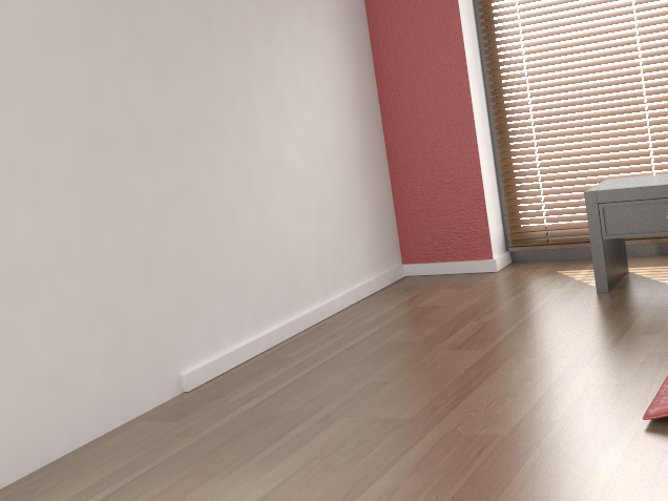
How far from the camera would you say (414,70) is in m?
4.69

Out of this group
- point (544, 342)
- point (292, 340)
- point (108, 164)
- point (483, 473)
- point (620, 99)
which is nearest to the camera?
point (483, 473)

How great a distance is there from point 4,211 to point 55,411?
0.62m

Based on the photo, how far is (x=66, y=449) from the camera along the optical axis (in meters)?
2.82

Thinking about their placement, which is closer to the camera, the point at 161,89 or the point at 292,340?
the point at 161,89

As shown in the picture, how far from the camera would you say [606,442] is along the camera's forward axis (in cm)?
233

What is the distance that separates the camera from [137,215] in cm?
314

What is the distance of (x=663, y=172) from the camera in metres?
4.41

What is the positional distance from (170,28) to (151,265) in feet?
2.87

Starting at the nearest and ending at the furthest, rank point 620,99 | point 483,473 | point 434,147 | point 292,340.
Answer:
point 483,473, point 292,340, point 620,99, point 434,147

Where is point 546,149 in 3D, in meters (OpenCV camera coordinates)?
(1.05, -0.50, 4.64)

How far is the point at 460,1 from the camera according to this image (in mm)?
4532

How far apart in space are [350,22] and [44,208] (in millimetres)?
2280

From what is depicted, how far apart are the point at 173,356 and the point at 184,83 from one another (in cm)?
100

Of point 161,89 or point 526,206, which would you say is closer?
point 161,89

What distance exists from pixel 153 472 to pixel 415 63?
2.77 m

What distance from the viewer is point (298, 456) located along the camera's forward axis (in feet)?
8.28

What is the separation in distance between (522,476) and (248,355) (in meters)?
1.63

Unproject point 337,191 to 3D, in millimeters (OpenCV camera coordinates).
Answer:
(16, -277, 4374)

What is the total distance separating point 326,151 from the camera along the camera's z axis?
430cm

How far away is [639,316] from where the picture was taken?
345 centimetres

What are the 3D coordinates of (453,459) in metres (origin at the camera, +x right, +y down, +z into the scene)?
(0.29, 0.52, 2.35)
